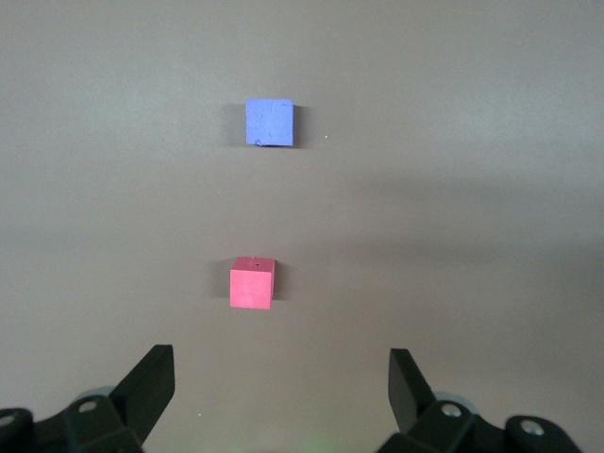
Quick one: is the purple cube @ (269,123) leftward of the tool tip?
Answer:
Yes
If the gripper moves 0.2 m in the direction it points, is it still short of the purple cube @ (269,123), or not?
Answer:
Yes
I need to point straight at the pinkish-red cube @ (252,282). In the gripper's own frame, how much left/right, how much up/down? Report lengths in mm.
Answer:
It's 67 mm to the left and 46 mm down in the gripper's frame.
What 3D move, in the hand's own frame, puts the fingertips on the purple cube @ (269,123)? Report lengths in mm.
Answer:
In the end effector's own frame, reaching the purple cube @ (269,123) takes a move of 37 mm to the left, 176 mm up and 338 mm forward.
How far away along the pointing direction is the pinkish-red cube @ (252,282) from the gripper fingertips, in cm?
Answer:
37 cm or so.
